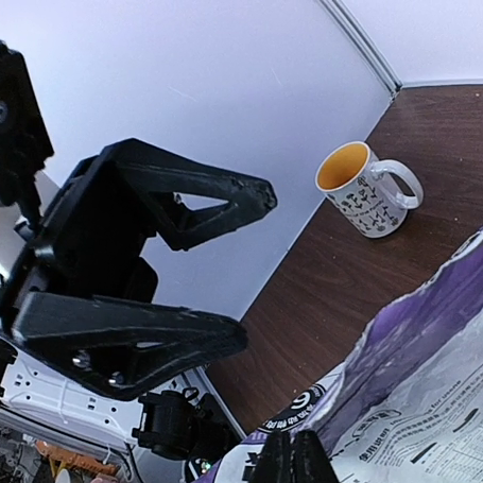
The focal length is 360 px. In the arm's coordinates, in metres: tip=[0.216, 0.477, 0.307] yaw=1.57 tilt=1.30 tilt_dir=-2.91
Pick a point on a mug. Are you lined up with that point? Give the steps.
Mug: pixel (374, 212)
Going straight down, the gripper lands at: (476, 480)
Error right in the picture ≈ -0.033 m
Error up in the picture ≈ 0.348 m
Picture right, in the arm's axes = (cos(yaw), sin(yaw)) = (cos(1.57), sin(1.57)) = (0.001, 1.000)
Picture up, in the arm's axes = (-sin(yaw), cos(yaw)) = (-1.000, 0.001)
Move = error right · picture right + error up · picture up = -0.033 · (0.001, 1.000) + 0.348 · (-1.000, 0.001) = (-0.348, -0.033) m
Target = tip + move = (0.216, 0.477) + (-0.348, -0.033) = (-0.132, 0.444) m
Distance to move = √((-0.348)² + (-0.033)²) = 0.350 m
Lined up (within 0.02 m)? 0.350 ≥ 0.02, so no
